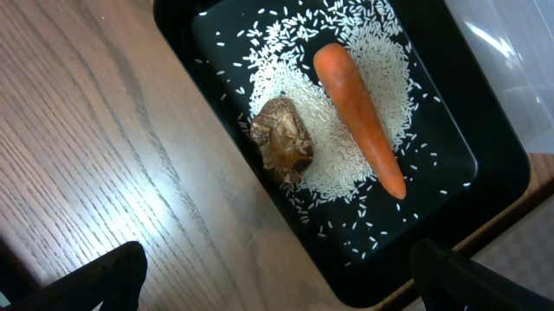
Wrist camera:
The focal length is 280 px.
### What is the forward (approach-axis) distance from the jaw tips to the shallow black tray at (462, 126)?
16.6 centimetres

### What is the forward (approach-axis) distance from the jaw tips to the smooth tapered orange carrot at (338, 72)?
14.5 centimetres

### camera view, up or down, to get the fingers pointed at the smooth tapered orange carrot at (338, 72)
up

